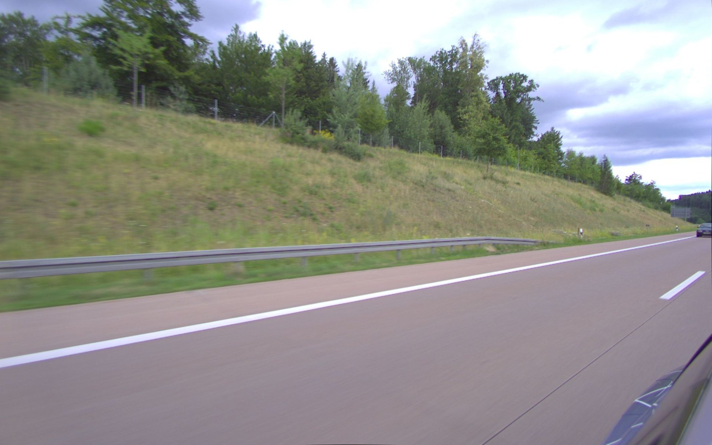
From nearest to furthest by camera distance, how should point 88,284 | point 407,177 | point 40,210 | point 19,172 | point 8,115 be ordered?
point 88,284
point 40,210
point 19,172
point 8,115
point 407,177

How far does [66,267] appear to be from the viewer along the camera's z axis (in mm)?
6904

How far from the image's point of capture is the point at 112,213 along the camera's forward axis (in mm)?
12613

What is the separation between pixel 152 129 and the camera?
66.8 ft

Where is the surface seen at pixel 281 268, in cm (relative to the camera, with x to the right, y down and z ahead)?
(-185, 129, 981)

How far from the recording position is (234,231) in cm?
1388

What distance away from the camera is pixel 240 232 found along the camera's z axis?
45.9ft

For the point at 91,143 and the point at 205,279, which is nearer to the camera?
the point at 205,279

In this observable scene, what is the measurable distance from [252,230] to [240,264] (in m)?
3.80

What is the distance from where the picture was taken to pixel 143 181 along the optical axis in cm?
1523

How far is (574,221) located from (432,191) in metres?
19.8

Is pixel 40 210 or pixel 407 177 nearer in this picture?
pixel 40 210

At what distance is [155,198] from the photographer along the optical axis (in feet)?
46.7

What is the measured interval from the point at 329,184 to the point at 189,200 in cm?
924

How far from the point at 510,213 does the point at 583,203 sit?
29678mm

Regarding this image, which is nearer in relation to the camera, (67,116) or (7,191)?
(7,191)

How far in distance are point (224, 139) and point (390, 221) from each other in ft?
37.6

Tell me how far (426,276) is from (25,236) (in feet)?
36.1

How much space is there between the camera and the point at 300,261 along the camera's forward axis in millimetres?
10653

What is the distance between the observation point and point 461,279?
9.31 metres

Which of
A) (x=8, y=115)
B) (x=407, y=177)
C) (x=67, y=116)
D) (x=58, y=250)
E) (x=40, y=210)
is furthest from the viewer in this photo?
(x=407, y=177)

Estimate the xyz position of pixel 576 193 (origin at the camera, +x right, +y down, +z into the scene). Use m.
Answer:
(36.19, -3.93, 59.31)

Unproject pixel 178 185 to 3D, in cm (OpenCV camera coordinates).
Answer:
(-747, -134, 1597)
